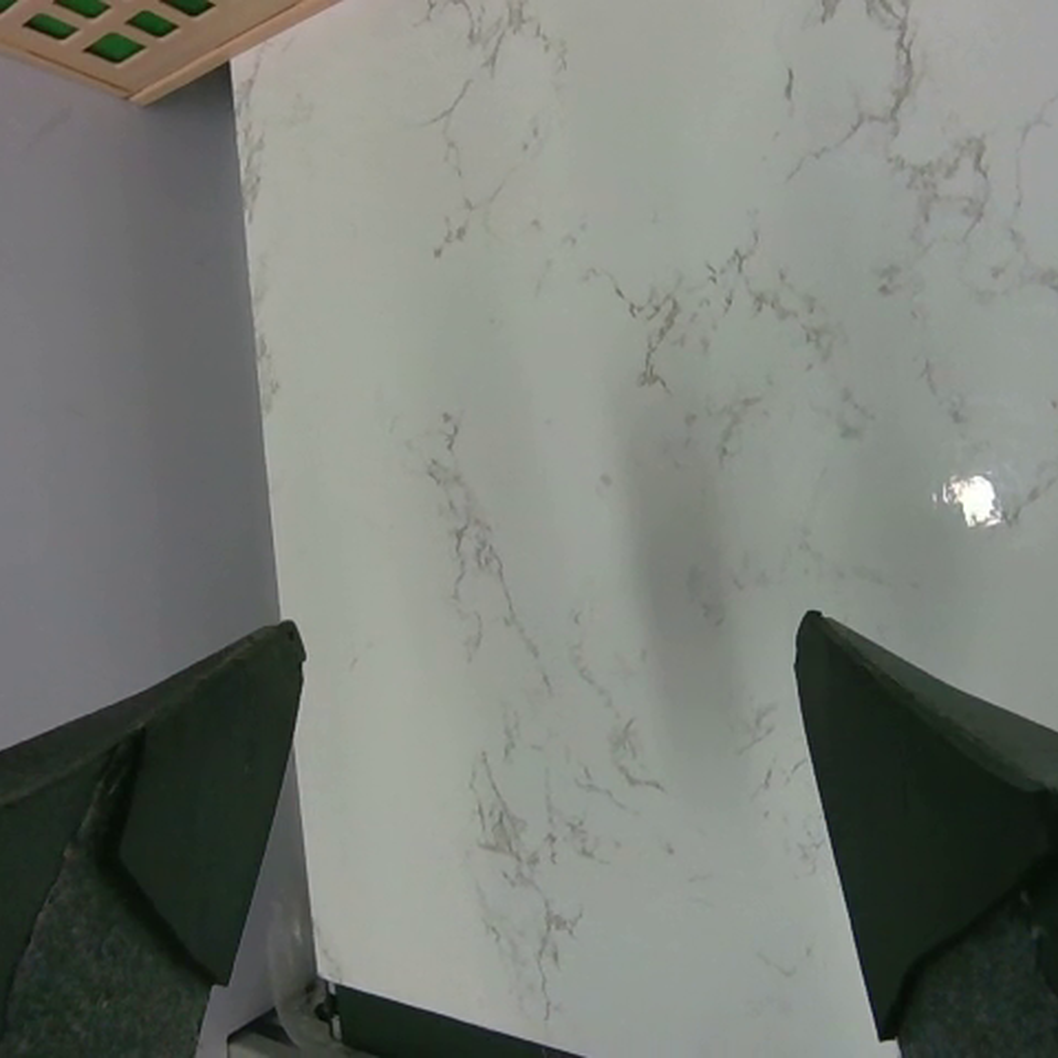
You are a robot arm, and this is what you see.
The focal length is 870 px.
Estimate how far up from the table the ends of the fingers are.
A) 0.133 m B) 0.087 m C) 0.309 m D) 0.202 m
B
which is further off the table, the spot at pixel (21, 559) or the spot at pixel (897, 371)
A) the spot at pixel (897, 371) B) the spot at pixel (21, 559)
B
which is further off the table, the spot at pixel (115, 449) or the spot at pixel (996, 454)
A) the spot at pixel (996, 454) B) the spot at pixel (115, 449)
B
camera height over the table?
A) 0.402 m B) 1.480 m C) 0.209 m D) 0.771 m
C
